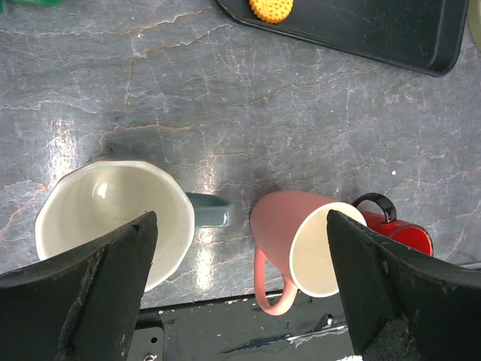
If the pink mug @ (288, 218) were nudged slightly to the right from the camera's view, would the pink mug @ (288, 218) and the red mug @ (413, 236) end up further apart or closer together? Closer together
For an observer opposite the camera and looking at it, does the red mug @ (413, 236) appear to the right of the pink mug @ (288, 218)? No
